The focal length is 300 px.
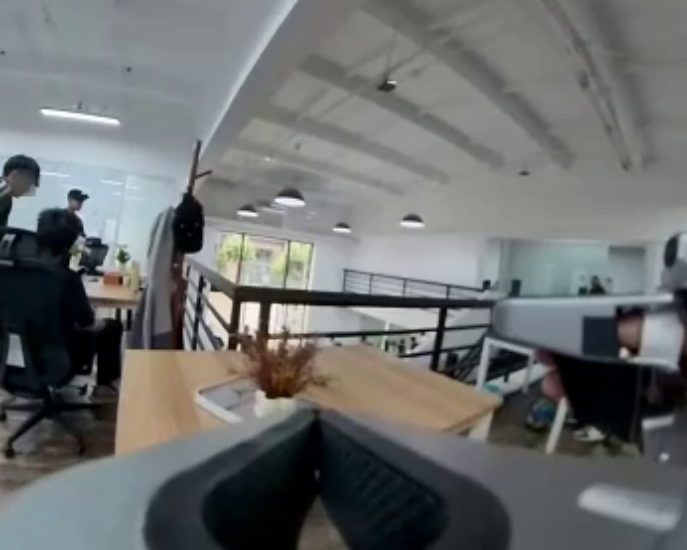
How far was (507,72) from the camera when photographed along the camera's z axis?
2980mm

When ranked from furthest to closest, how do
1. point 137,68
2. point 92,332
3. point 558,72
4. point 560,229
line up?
1. point 560,229
2. point 137,68
3. point 558,72
4. point 92,332

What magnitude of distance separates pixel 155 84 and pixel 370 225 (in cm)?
551.9

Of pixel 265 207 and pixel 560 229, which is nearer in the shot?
pixel 560 229

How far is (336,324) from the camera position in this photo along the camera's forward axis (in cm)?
747.8

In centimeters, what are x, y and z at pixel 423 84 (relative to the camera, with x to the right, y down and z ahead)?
(115.1, -257.3, 363.6)

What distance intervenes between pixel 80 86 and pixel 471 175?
7805mm

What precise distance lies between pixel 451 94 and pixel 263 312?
410.0 centimetres

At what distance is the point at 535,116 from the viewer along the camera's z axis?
12.422ft

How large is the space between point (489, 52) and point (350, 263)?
554.9cm

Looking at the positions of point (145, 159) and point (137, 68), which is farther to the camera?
point (145, 159)

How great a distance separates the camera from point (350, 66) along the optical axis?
133.58 inches

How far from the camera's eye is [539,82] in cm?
299.3

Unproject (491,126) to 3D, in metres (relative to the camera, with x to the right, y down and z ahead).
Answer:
(2.511, -2.434, 4.486)

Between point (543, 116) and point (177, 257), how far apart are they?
4996 mm

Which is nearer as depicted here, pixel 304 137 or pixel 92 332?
pixel 92 332

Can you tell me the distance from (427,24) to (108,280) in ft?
12.516

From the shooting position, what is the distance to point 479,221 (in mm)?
6268

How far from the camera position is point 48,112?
8.971 feet

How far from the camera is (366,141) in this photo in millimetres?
5483

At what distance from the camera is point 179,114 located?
4367 mm

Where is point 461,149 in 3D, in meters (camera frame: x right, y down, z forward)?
(2.224, -2.284, 5.191)

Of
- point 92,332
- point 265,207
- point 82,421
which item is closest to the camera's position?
point 92,332
